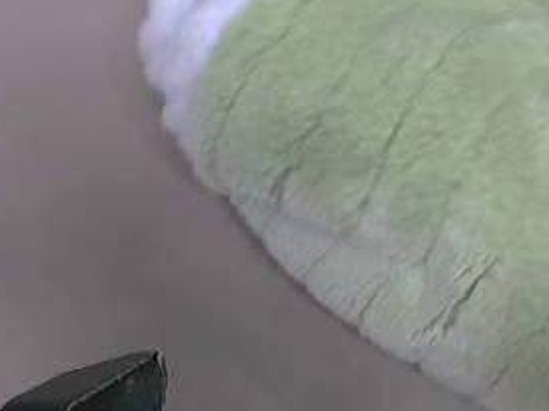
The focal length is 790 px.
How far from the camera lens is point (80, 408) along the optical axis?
0.257 feet

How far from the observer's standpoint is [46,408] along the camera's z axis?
77 millimetres

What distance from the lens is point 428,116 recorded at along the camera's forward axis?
0.446ft

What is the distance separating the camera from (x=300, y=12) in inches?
5.83

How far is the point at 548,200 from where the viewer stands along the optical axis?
13.1 centimetres

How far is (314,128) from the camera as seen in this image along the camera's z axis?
139mm

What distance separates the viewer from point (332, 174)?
0.139m
